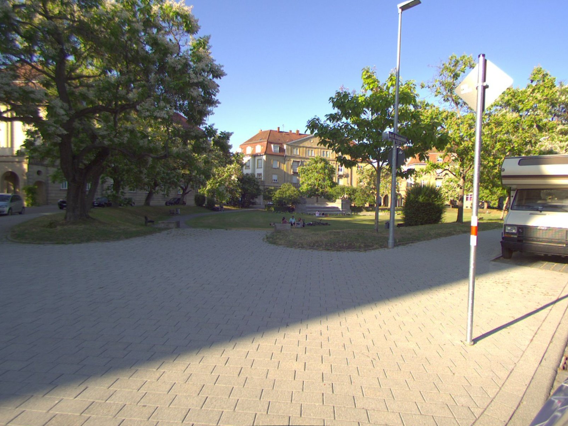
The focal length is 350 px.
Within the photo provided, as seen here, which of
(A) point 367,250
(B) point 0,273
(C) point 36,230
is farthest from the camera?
(C) point 36,230

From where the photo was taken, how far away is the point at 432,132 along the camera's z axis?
11440 millimetres

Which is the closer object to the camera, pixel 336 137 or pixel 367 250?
pixel 367 250

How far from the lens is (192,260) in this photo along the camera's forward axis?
24.8ft

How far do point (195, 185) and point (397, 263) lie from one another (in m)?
45.6

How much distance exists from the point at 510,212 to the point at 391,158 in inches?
139

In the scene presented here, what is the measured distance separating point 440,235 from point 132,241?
11.9 meters

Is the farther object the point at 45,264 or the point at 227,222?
the point at 227,222

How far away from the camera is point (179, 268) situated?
271 inches

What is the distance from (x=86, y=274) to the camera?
20.5ft

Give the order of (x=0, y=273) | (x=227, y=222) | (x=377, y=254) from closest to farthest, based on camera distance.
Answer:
(x=0, y=273) → (x=377, y=254) → (x=227, y=222)

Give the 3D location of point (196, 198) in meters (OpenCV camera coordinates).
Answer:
(-14.40, -2.26, 58.46)

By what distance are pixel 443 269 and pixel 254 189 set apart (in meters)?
64.5

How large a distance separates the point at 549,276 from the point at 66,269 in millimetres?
9596

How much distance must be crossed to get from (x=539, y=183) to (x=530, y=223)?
1.30 metres

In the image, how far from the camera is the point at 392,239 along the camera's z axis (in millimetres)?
10569

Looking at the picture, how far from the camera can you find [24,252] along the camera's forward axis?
833 centimetres

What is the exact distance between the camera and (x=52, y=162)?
1697 centimetres

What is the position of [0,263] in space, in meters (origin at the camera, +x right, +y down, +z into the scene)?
(-5.56, 0.96, 7.03)

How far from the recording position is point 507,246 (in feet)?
31.2

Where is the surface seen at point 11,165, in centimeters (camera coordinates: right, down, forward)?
(-3625, -611, 4751)

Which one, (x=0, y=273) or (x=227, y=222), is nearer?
(x=0, y=273)

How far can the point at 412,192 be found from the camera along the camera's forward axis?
22912 mm
